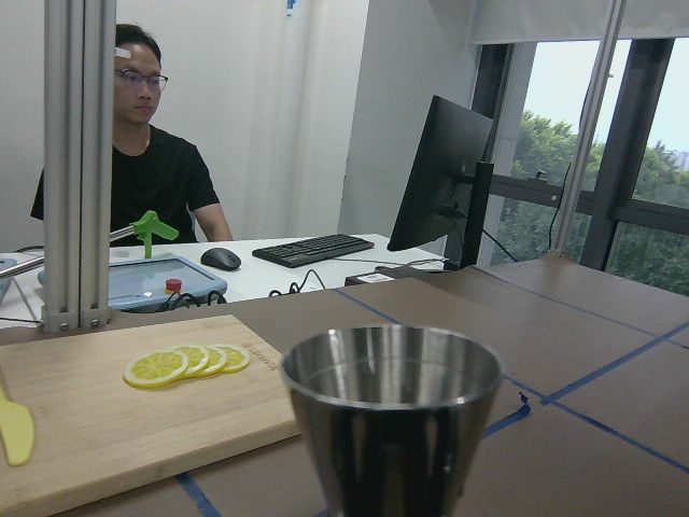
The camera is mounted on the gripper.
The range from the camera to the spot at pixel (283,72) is 257 cm.
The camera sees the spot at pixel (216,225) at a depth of 160 cm.
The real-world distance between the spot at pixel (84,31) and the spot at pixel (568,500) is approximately 62 cm.
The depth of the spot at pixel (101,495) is 34 cm.
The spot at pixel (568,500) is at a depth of 41 cm.
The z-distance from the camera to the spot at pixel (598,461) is 47 cm.
